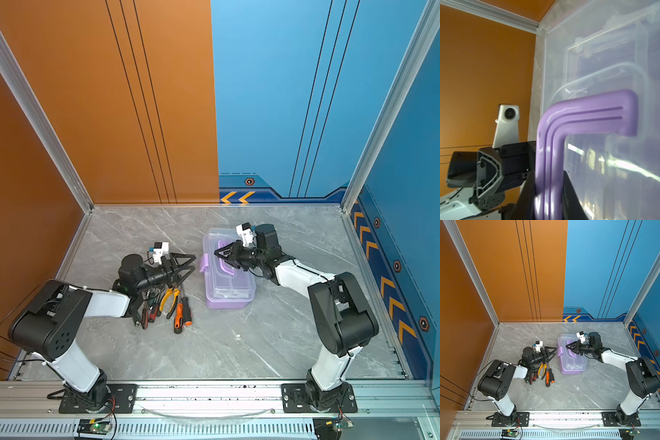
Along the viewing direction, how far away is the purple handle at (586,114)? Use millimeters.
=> 64
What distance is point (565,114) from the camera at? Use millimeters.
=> 67
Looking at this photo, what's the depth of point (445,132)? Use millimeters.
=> 580
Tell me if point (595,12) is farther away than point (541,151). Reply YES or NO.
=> YES.
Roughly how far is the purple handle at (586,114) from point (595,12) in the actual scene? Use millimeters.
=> 288
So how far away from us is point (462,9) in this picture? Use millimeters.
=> 538
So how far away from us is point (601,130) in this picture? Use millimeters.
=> 61
